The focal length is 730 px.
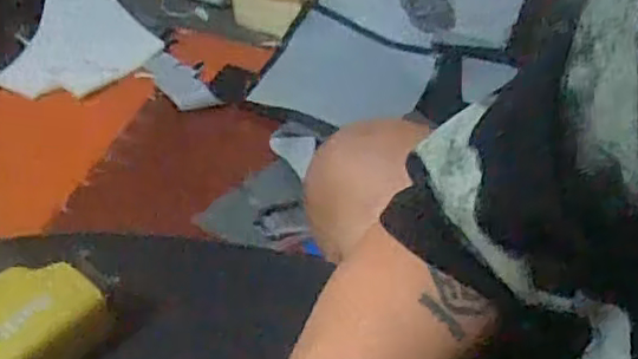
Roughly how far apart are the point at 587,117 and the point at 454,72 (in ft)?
3.35

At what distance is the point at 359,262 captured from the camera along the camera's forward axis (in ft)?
1.34

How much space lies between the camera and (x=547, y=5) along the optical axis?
4.306 ft

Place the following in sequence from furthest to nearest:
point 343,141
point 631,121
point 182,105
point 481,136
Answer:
point 182,105
point 343,141
point 481,136
point 631,121

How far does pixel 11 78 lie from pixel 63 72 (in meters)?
0.08

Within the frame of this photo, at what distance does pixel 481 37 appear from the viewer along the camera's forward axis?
1.30m

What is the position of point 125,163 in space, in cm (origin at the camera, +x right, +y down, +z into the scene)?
(-28.0, -2.3, 105.2)

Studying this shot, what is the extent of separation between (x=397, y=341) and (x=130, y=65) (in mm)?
954

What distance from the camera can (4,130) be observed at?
1090 millimetres

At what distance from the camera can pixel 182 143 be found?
43.41 inches

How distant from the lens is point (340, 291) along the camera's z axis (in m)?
0.40

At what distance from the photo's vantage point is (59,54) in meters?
1.19

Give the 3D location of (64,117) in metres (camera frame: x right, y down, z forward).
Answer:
(-0.394, -0.095, 1.126)

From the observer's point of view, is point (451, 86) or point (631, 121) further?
point (451, 86)

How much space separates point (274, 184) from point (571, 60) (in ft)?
2.34

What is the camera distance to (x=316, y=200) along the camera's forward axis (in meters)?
0.62

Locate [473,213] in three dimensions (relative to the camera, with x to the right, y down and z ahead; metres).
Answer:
(0.075, 0.017, 0.363)

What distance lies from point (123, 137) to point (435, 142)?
2.445 ft

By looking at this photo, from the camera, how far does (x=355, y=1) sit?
4.544 feet

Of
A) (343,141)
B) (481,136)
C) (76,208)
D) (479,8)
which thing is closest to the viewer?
(481,136)

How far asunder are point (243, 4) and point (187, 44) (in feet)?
0.40

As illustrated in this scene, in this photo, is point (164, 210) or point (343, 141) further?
point (164, 210)
